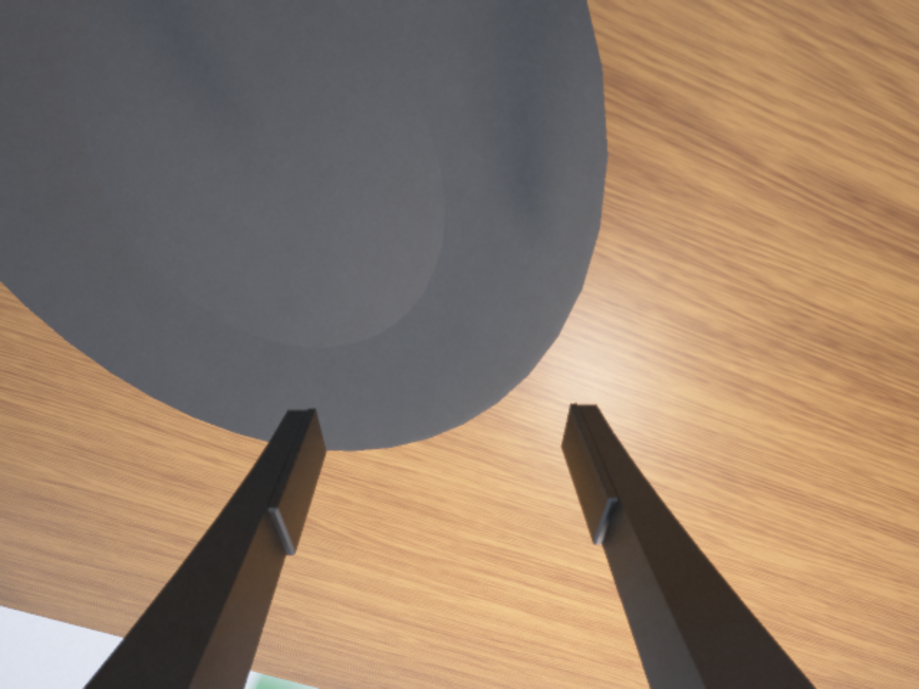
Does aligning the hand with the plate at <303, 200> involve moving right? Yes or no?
No
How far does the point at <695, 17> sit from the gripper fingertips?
The point at <695, 17> is 11.8 cm away.
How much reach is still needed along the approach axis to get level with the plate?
That'd be 6.6 cm.
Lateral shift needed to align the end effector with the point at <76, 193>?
Something like 12.6 cm to the left.
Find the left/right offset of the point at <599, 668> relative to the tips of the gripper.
Roughly 12.8 cm to the right for the point at <599, 668>.
